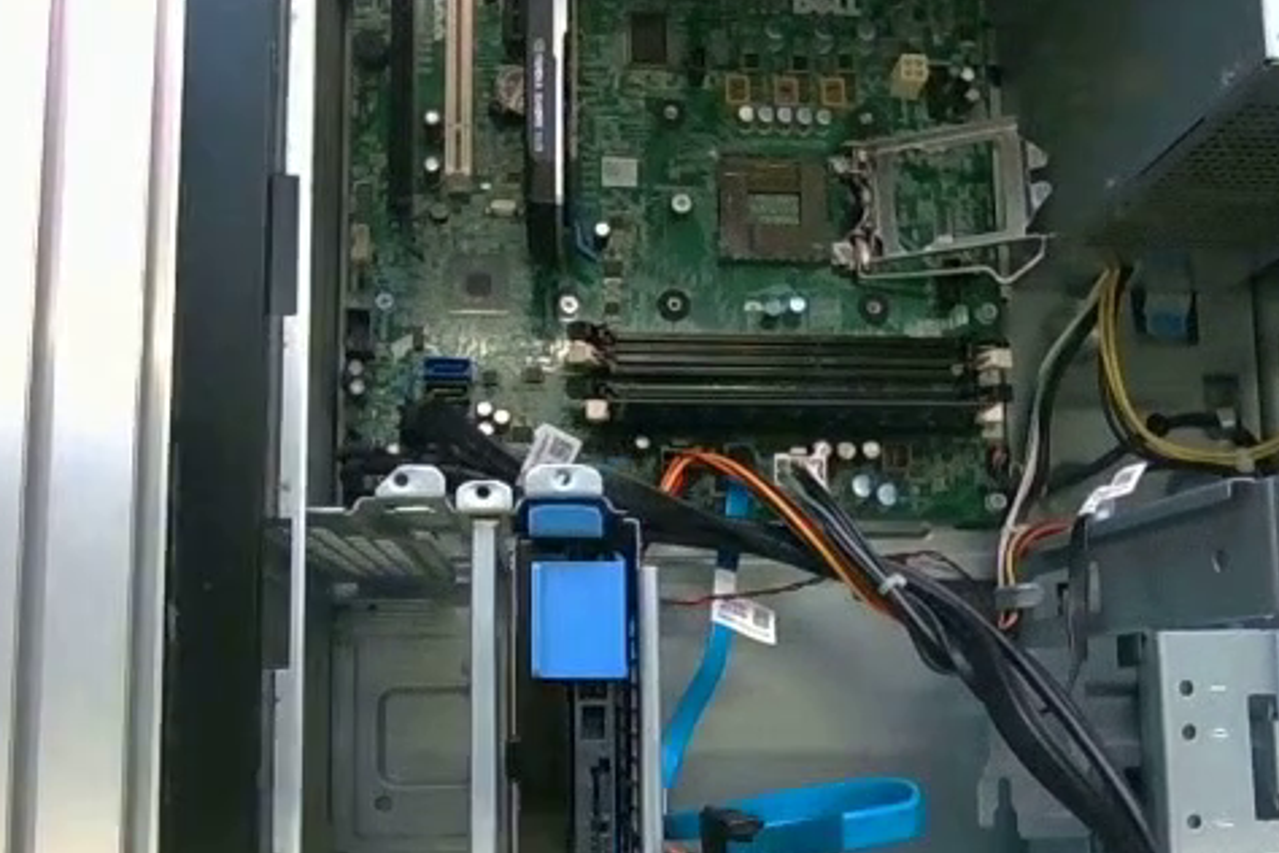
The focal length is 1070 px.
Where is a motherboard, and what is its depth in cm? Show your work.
Position in the image: (678, 174)
Endpoints: (349, 225), (1021, 225)
Size in pixels = 1021 - 349 = 672 px
Actual size ≈ 24.1 cm
Depth = focal length * actual size / size in pixels = 1070 * 24.1 / 672 = 38.4 cm
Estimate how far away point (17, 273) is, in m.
0.398
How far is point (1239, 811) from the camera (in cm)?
24.1
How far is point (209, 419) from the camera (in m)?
0.221
